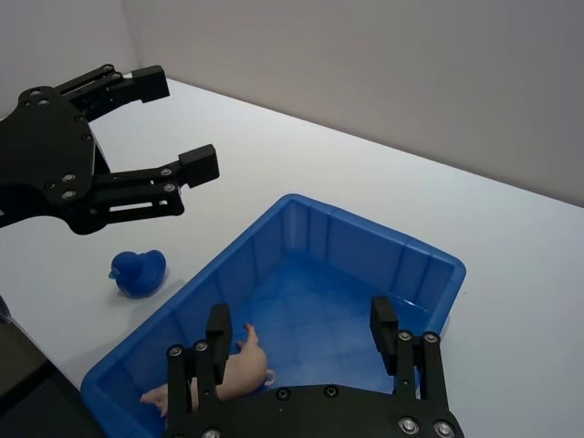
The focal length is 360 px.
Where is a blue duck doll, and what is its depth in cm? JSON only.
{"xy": [140, 272], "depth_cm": 34.5}
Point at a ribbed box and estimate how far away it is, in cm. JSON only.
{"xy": [374, 229], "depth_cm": 32.1}
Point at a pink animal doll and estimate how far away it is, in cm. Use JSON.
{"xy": [239, 374], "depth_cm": 26.2}
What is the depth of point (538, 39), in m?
0.394
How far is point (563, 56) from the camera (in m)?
0.390
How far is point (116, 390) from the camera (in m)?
0.236
